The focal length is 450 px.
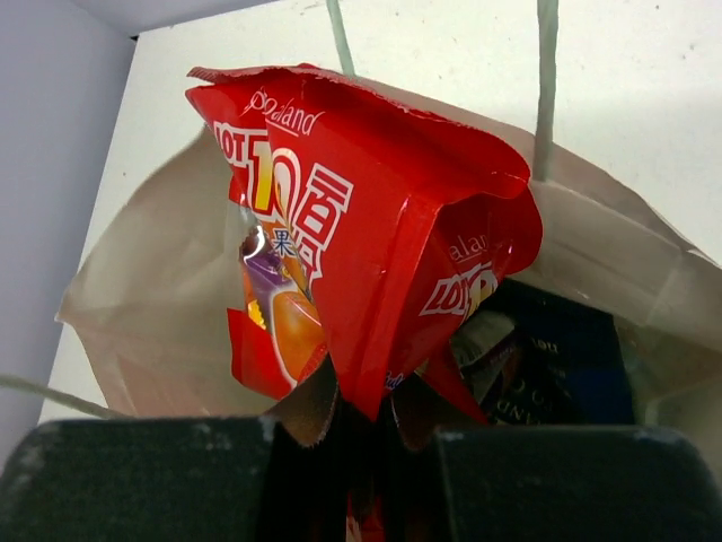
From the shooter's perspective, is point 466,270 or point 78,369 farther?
point 78,369

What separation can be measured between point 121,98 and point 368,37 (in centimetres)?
52.2

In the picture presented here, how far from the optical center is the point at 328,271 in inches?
3.63

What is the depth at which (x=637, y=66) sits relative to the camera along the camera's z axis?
0.33m

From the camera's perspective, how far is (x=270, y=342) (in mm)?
164

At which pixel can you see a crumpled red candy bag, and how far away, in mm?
(361, 216), 85 mm

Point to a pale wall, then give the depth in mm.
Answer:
(45, 136), 681 mm

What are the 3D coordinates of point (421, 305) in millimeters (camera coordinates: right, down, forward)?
(10, 6, 90)

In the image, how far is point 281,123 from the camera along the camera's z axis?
10.5 centimetres

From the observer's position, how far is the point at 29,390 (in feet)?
2.33

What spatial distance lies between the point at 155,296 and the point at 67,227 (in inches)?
26.86

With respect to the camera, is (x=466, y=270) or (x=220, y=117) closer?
(x=466, y=270)

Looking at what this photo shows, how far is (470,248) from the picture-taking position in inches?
4.01

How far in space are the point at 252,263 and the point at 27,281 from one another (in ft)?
2.37

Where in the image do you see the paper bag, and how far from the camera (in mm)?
(148, 306), 183 mm

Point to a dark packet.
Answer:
(564, 378)

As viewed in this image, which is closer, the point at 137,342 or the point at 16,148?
the point at 137,342

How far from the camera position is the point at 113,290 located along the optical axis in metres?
0.18

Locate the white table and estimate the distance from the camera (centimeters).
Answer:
[451,46], 42.0 centimeters

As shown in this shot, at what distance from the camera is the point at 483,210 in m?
0.10

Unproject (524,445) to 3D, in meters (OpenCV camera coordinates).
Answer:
(0.011, 0.012, 0.032)

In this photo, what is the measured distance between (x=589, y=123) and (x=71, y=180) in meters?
0.76
